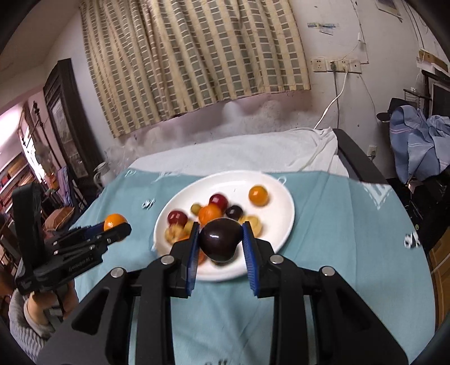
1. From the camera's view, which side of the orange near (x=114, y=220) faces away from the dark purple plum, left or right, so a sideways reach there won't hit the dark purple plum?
Left
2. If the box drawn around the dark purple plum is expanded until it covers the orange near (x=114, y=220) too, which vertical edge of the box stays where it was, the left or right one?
Right
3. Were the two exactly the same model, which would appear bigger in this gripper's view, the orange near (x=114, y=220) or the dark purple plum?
The dark purple plum
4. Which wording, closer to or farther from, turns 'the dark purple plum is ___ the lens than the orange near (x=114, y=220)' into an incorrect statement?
Farther from
